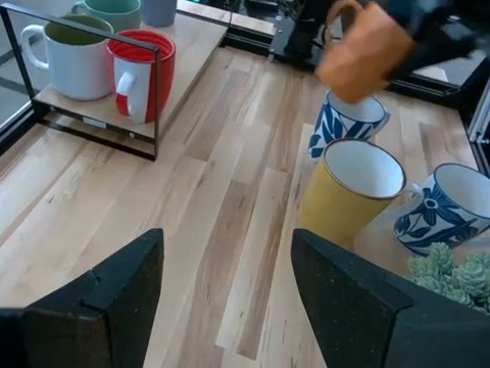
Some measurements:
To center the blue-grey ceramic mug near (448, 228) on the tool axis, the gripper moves 10.9 inches right and 4.8 inches down.
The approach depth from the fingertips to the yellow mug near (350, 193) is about 9.0 inches.
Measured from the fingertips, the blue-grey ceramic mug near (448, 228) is 15.4 inches away.
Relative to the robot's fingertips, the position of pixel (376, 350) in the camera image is lower.
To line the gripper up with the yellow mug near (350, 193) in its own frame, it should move 5.7 inches right and 2.8 inches down.
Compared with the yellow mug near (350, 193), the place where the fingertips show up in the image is lower.
